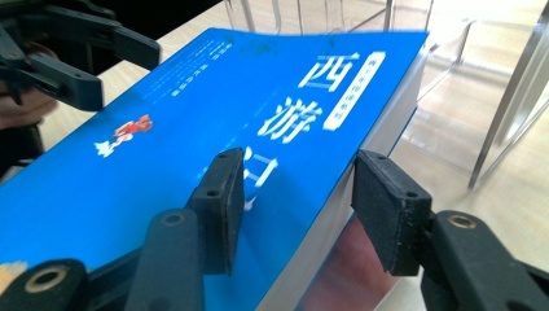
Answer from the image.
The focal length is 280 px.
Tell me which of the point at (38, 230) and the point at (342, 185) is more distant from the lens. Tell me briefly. The point at (38, 230), it's more distant.
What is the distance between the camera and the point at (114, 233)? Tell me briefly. Approximately 104 mm.
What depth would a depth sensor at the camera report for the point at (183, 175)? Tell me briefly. 117 mm from the camera.
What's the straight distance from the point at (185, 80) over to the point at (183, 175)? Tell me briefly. I'd say 91 mm.
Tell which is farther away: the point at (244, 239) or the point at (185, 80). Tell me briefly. I think the point at (185, 80).
